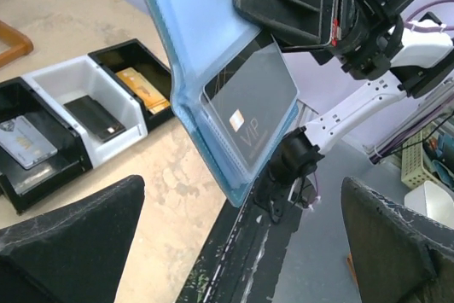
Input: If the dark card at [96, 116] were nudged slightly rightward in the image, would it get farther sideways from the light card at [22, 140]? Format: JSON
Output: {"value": "yes"}
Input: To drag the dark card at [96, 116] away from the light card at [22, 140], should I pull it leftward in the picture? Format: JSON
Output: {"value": "no"}
